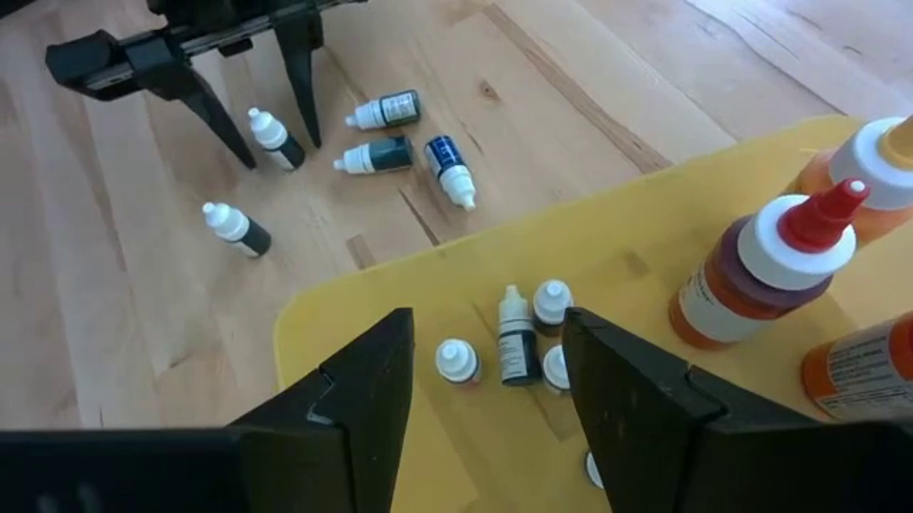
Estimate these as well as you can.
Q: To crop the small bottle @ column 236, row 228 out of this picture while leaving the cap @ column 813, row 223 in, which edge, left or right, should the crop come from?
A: left
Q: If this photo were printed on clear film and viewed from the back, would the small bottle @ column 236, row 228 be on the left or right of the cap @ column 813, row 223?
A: right
